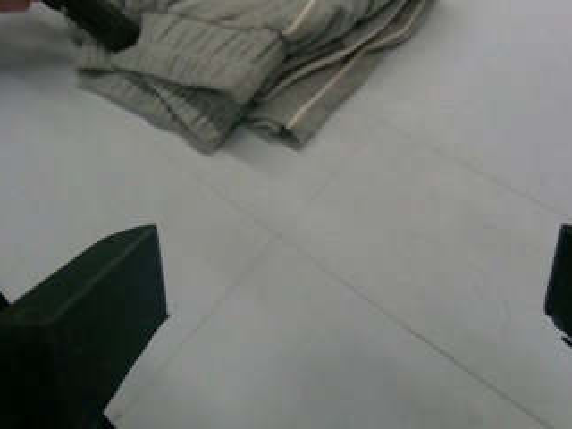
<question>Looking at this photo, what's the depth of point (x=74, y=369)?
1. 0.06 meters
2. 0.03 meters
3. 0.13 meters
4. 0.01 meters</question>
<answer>1</answer>
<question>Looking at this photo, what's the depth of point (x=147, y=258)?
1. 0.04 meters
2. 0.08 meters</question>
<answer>2</answer>
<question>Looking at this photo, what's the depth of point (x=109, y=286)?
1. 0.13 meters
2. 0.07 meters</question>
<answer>2</answer>
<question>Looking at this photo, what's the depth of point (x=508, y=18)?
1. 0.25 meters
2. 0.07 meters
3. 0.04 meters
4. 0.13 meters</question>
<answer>1</answer>
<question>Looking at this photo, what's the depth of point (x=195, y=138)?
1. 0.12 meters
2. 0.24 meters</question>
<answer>2</answer>
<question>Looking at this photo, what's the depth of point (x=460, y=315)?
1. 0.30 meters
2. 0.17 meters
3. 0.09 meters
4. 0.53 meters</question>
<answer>2</answer>
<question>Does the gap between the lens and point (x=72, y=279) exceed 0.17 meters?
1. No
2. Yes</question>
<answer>1</answer>
